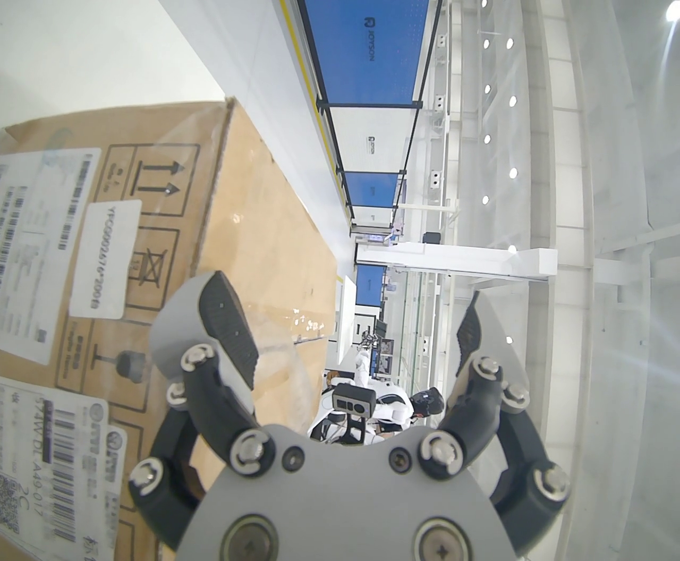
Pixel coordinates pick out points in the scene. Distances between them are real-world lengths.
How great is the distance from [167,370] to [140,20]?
0.318 meters

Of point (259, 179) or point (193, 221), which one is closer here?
point (193, 221)

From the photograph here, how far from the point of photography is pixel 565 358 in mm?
4097

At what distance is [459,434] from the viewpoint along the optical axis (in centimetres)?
6.2

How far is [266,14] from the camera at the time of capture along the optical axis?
157.5 cm

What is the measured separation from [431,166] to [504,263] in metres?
2.742

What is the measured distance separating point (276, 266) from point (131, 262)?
0.085m

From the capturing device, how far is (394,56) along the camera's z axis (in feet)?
7.018

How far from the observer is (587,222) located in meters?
4.066

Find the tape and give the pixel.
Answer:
(289, 344)

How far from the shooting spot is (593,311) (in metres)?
3.997

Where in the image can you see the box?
(160, 224)

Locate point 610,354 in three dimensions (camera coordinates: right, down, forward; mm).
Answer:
(4089, 1155, 3649)

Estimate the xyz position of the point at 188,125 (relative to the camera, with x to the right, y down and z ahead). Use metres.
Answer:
(-0.069, -0.067, 0.106)

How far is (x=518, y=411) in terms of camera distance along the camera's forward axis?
0.075 metres

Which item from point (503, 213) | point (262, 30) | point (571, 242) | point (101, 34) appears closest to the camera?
point (101, 34)

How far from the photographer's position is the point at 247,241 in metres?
0.133

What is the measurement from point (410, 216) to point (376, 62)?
422.2cm

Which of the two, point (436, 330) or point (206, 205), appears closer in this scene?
point (206, 205)
